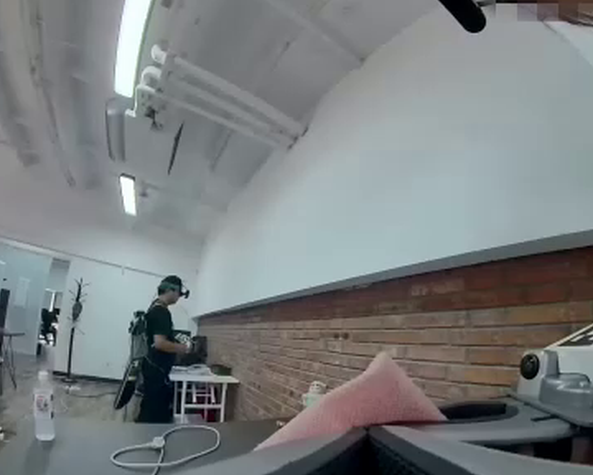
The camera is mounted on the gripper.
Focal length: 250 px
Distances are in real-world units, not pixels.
d(the spot at x=149, y=358, the spot at x=532, y=213)	2.75 m.
the spot at x=532, y=213 distance from lens	0.46 m.
measured depth of the spot at x=294, y=226	1.68 m.
Distance (the spot at x=294, y=226, the spot at x=437, y=106)	1.07 m.
viewer distance to the spot at x=149, y=358	2.03 m.
the spot at x=149, y=352 distance from viewpoint	2.04 m.
